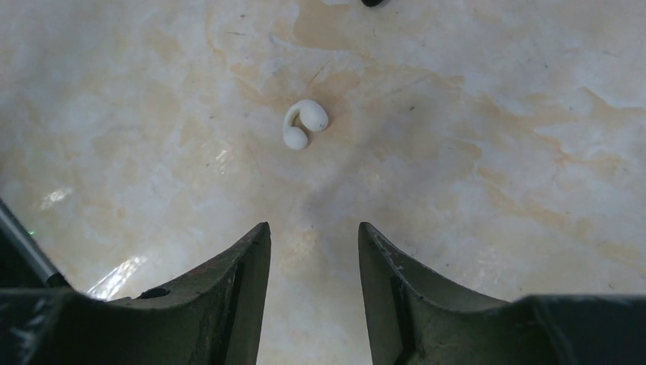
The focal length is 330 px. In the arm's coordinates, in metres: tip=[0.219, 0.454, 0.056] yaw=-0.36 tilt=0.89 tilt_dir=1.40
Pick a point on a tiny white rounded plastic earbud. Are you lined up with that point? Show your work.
Tiny white rounded plastic earbud: pixel (305, 108)
Spot straight below the gripper: (330, 221)
Gap right in the picture ≈ -0.010 m
Gap up in the picture ≈ 0.061 m
Picture right, in the arm's axes = (cos(yaw), sin(yaw)) = (cos(-0.36), sin(-0.36)) = (0.936, -0.352)
Picture up, in the arm's axes = (-sin(yaw), cos(yaw)) = (0.352, 0.936)
Move = gap right × picture right + gap up × picture up = -0.010 × (0.936, -0.352) + 0.061 × (0.352, 0.936) = (0.012, 0.061) m
Goal = tip + move = (0.219, 0.454) + (0.012, 0.061) = (0.231, 0.515) m
Distance to move = √(0.012² + 0.061²) = 0.062 m
Lined up (within 0.02 m)? 0.062 ≥ 0.02, so no
